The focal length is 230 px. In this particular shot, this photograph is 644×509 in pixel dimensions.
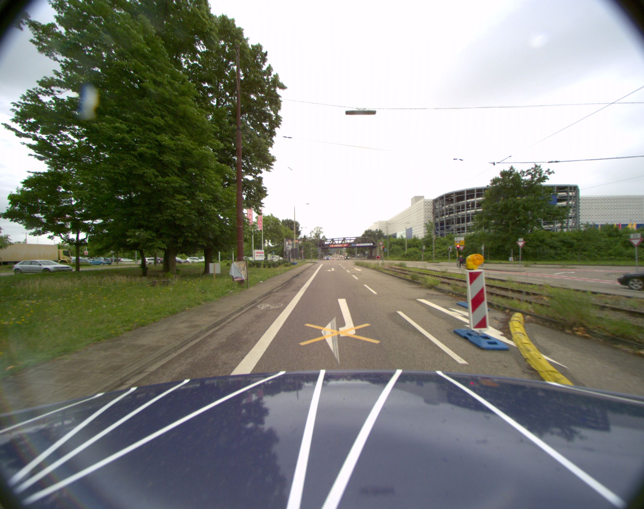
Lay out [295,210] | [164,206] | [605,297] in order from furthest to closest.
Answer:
[295,210], [164,206], [605,297]

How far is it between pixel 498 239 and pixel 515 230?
389cm

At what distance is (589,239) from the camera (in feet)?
140

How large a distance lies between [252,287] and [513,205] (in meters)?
58.3

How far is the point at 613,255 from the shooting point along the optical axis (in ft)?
143

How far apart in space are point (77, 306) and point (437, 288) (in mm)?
12470

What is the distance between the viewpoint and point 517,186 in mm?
48536

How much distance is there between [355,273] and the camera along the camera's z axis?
2040 cm

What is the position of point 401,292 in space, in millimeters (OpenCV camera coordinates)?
(3469, 1587, 10074)

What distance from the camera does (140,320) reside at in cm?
520

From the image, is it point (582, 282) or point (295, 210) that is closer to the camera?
point (582, 282)

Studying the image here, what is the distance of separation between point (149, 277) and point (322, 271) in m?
14.8

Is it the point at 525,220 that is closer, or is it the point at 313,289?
the point at 313,289

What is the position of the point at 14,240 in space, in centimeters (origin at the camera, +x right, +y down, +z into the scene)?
(-4013, -219, 2934)

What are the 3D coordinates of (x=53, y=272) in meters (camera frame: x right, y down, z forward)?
(-25.24, 1.42, 21.17)

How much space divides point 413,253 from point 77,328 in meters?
66.4

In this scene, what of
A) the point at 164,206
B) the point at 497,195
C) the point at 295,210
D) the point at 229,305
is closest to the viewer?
the point at 229,305

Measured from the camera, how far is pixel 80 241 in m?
20.9

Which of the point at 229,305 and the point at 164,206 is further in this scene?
the point at 164,206

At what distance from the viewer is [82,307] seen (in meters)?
6.06

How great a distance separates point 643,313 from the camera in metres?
6.54

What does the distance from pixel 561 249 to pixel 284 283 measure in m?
65.4

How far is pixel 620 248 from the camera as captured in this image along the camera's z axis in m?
44.1
